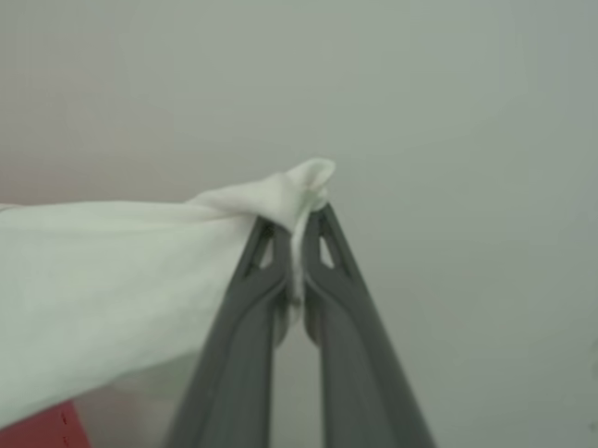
Of point column 45, row 107 and point column 564, row 247, the one with the larger depth is point column 564, row 247.
Measured from the camera, the closer of point column 399, row 224 and point column 26, row 12 is point column 26, row 12.
Measured from the camera, the farther of point column 395, row 71 and point column 417, row 281 is point column 417, row 281.
